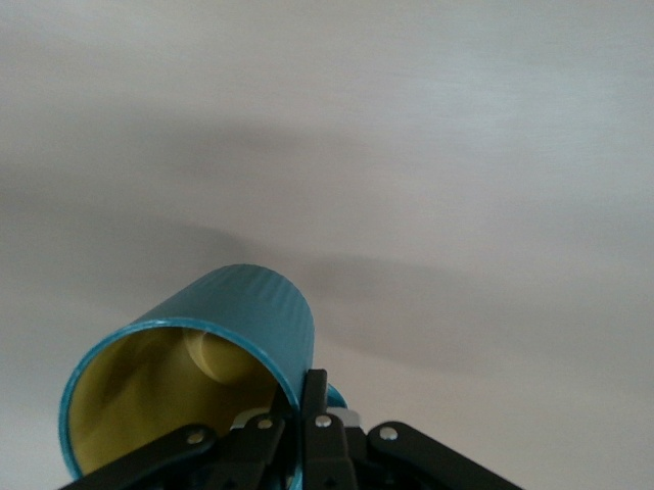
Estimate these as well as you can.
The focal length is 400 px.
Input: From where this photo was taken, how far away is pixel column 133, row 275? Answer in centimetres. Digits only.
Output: 31.1
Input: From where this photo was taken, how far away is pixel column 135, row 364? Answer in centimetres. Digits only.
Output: 17.5
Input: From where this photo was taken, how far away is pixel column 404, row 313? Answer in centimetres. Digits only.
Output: 30.6
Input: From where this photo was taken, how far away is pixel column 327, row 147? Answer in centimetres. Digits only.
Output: 27.2
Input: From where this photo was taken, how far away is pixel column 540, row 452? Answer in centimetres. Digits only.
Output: 33.8
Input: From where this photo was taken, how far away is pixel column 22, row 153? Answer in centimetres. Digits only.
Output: 28.6
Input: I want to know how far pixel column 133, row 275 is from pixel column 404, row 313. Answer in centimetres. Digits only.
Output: 21.5
